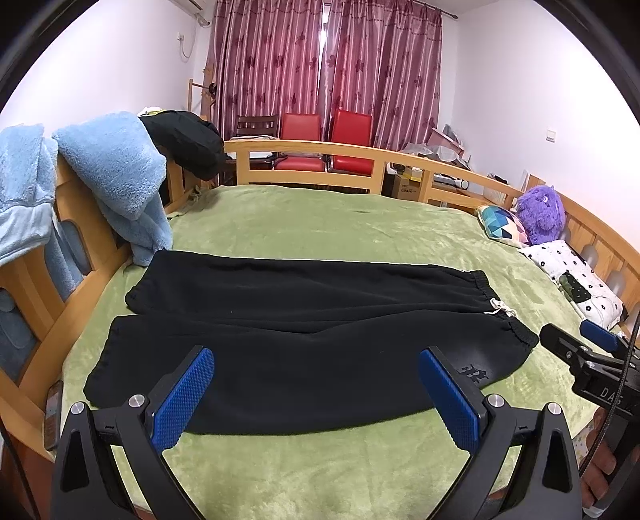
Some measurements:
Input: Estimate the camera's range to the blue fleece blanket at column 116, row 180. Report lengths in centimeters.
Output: roughly 37.9 centimeters
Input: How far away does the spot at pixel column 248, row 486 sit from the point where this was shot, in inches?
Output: roughly 8.7 inches
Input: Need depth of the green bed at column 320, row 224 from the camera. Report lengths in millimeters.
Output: roughly 863 millimeters
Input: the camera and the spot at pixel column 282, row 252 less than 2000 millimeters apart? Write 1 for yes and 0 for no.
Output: 1
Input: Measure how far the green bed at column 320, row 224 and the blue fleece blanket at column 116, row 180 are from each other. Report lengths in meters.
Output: roughly 0.666 meters
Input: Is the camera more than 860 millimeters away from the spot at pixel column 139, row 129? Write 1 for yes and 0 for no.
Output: 0
